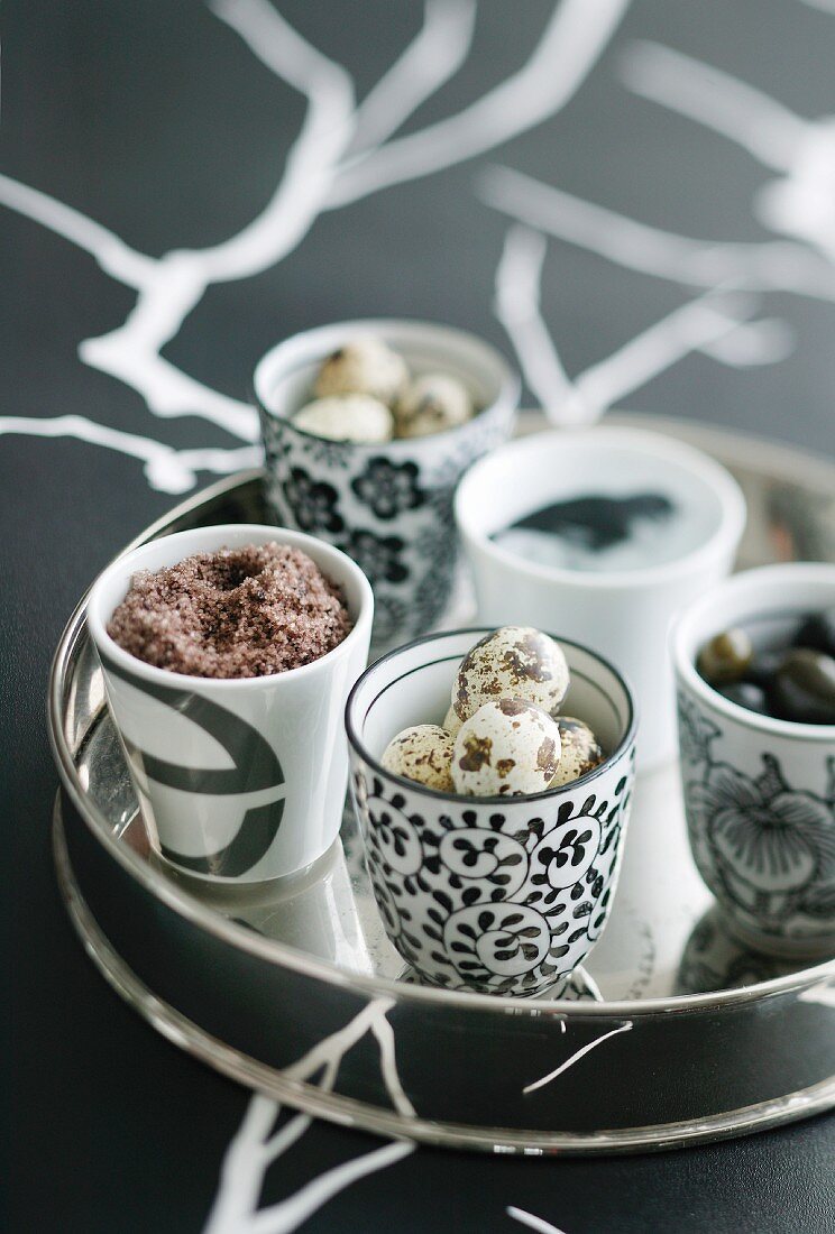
Prompt: how far away is the cup filled with quail eggs @ column 494, row 803 from the camera in this shot
1: 48.5 cm 2: 90.0 cm
Response: 1

Prompt: What does the white porcelain cup @ column 234, row 730 measure lengthwise?
1: 15.5 cm 2: 9.8 cm 3: 6.2 cm 4: 3.9 cm
Response: 2

Prompt: What width must the gripper clear to close on the cup filled with quail eggs @ column 494, row 803?
1: 7.1 cm 2: 3.7 cm
Response: 1

Prompt: From the white porcelain cup @ column 234, row 730, how far is the speckled quail egg @ column 512, row 670?
1: 16.5 cm 2: 11.3 cm 3: 7.7 cm
Response: 3

Prompt: How long is the speckled quail egg @ column 512, row 670 please?
1: 3.1 cm 2: 1.5 cm
Response: 1

